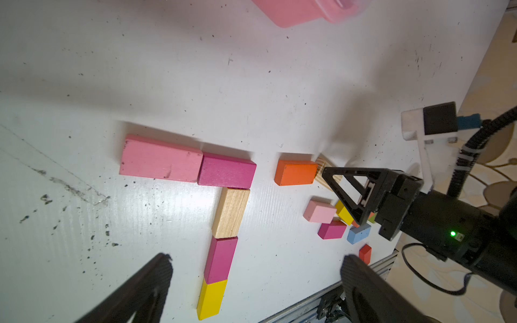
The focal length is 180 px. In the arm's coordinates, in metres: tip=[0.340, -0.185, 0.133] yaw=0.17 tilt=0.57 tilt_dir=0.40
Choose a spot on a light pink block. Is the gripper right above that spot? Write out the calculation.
Light pink block: pixel (320, 212)
Where the gripper would land: (202, 183)
Error right in the picture ≈ 0.181 m
Error up in the picture ≈ -0.095 m
Picture right, in the arm's axes = (cos(yaw), sin(yaw)) = (cos(0.17), sin(0.17)) = (0.986, 0.169)
Picture up, in the arm's axes = (-sin(yaw), cos(yaw)) = (-0.169, 0.986)
Move = error right × picture right + error up × picture up = 0.181 × (0.986, 0.169) + (-0.095) × (-0.169, 0.986) = (0.195, -0.063) m
Target = tip + move = (0.340, -0.185) + (0.195, -0.063) = (0.535, -0.248) m
Distance to move = √(0.195² + (-0.063)²) = 0.205 m
Lined up (within 0.02 m)? 0.205 ≥ 0.02, so no
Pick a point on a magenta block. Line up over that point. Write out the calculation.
Magenta block: pixel (227, 172)
Where the gripper would land: (202, 183)
Error right in the picture ≈ 0.026 m
Error up in the picture ≈ 0.007 m
Picture right, in the arm's axes = (cos(yaw), sin(yaw)) = (cos(0.17), sin(0.17)) = (0.986, 0.169)
Picture up, in the arm's axes = (-sin(yaw), cos(yaw)) = (-0.169, 0.986)
Move = error right × picture right + error up × picture up = 0.026 × (0.986, 0.169) + 0.007 × (-0.169, 0.986) = (0.024, 0.011) m
Target = tip + move = (0.340, -0.185) + (0.024, 0.011) = (0.364, -0.174) m
Distance to move = √(0.024² + 0.011²) = 0.026 m
Lined up before moving (within 0.02 m)? 0.026 ≥ 0.02, so no
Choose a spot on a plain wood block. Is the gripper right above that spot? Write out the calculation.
Plain wood block: pixel (232, 201)
Where the gripper would land: (202, 183)
Error right in the picture ≈ 0.031 m
Error up in the picture ≈ -0.029 m
Picture right, in the arm's axes = (cos(yaw), sin(yaw)) = (cos(0.17), sin(0.17)) = (0.986, 0.169)
Picture up, in the arm's axes = (-sin(yaw), cos(yaw)) = (-0.169, 0.986)
Move = error right × picture right + error up × picture up = 0.031 × (0.986, 0.169) + (-0.029) × (-0.169, 0.986) = (0.035, -0.023) m
Target = tip + move = (0.340, -0.185) + (0.035, -0.023) = (0.375, -0.208) m
Distance to move = √(0.035² + (-0.023)²) = 0.042 m
Lined up (within 0.02 m)? 0.042 ≥ 0.02, so no
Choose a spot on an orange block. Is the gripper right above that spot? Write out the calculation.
Orange block: pixel (295, 172)
Where the gripper would land: (202, 183)
Error right in the picture ≈ 0.117 m
Error up in the picture ≈ -0.013 m (as if seen from straight overhead; perspective puts the point's pixel above the landing spot)
Picture right, in the arm's axes = (cos(yaw), sin(yaw)) = (cos(0.17), sin(0.17)) = (0.986, 0.169)
Picture up, in the arm's axes = (-sin(yaw), cos(yaw)) = (-0.169, 0.986)
Move = error right × picture right + error up × picture up = 0.117 × (0.986, 0.169) + (-0.013) × (-0.169, 0.986) = (0.118, 0.007) m
Target = tip + move = (0.340, -0.185) + (0.118, 0.007) = (0.458, -0.178) m
Distance to move = √(0.118² + 0.007²) = 0.118 m
Lined up (within 0.02 m)? 0.118 ≥ 0.02, so no
